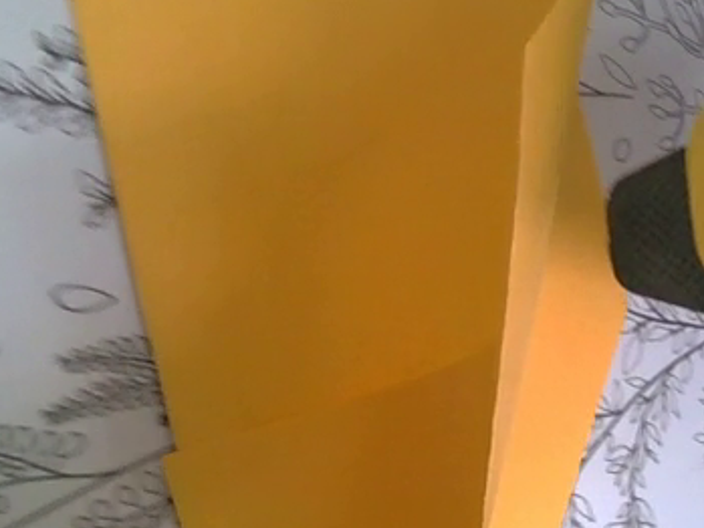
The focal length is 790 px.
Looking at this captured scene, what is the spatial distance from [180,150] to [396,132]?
34 millimetres

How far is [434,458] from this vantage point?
118mm

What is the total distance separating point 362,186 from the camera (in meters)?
0.12

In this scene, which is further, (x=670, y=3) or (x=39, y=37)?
(x=670, y=3)

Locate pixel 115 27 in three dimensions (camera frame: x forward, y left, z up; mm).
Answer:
(112, 31, 31)

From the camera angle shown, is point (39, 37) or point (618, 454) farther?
point (618, 454)

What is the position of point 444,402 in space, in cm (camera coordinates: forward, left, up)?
(12.1, -1.5, -2.2)

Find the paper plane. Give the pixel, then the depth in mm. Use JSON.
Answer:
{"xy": [329, 196], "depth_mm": 121}

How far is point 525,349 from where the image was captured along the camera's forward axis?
13.7 cm

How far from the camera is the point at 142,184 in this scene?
0.11m

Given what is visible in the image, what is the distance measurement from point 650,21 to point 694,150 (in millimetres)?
131

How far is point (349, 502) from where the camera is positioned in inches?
4.37

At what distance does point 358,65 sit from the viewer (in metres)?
0.13

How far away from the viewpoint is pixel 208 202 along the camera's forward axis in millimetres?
113

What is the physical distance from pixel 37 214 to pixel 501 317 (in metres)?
0.07

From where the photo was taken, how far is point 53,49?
10.8 cm

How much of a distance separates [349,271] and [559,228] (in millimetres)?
49
